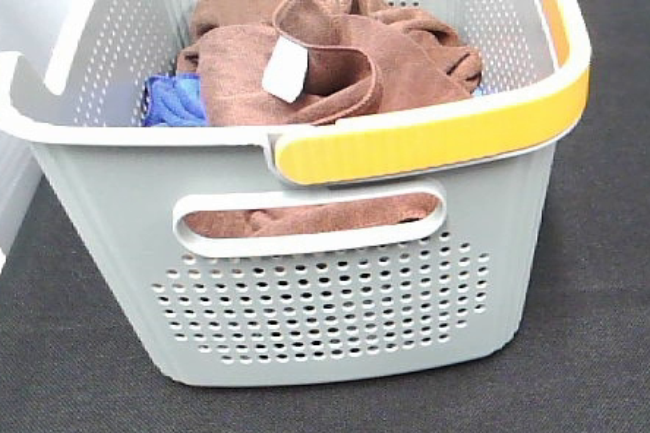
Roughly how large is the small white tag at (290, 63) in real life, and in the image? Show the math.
Real size: about 3.4 cm
Edges: (277, 95), (300, 43)
Apparent size = sqrt((300 - 277)^2 + (95 - 43)^2) = 57 px
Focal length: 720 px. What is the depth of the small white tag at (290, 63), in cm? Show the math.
Distance from the camera = focal length * real size / apparent size = 720 * 3.4 / 57 = 42.9 cm
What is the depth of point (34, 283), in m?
0.489
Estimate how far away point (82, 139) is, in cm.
28.5
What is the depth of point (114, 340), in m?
0.455
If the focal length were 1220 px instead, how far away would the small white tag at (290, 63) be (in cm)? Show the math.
Distance from the camera = focal length * real size / apparent size = 1220 * 3.4 / 57 = 72.8 cm
